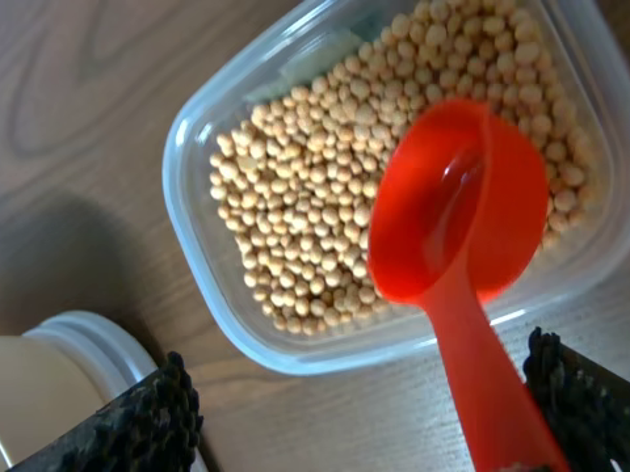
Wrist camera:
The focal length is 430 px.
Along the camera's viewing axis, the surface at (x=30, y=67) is 319 mm out.
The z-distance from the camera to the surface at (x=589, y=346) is 177 mm.
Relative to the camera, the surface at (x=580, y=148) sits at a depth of 121 mm.
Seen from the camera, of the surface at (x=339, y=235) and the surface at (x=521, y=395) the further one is the surface at (x=339, y=235).
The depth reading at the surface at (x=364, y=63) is 154 mm.
